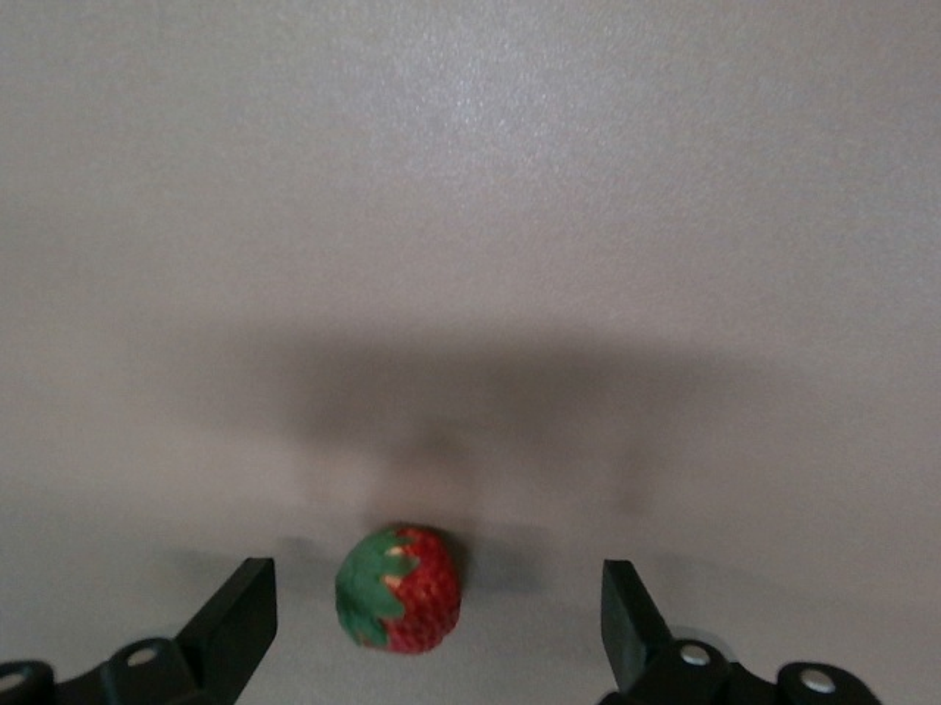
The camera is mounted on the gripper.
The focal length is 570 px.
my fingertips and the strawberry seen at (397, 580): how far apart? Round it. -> Around 3 centimetres to the strawberry seen at (397, 580).
